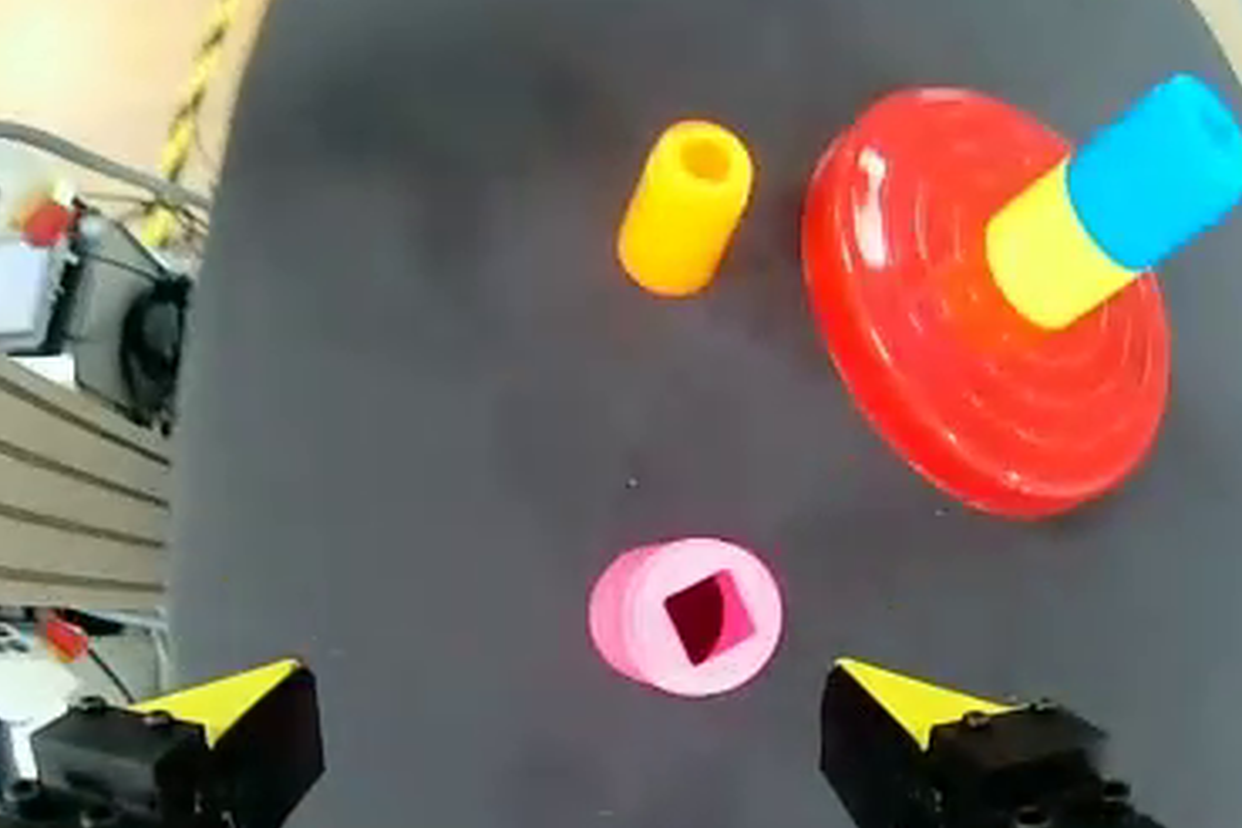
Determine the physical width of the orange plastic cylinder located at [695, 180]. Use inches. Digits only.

1.1

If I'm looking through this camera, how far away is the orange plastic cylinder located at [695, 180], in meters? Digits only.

0.178

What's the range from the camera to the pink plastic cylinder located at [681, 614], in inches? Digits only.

6.1

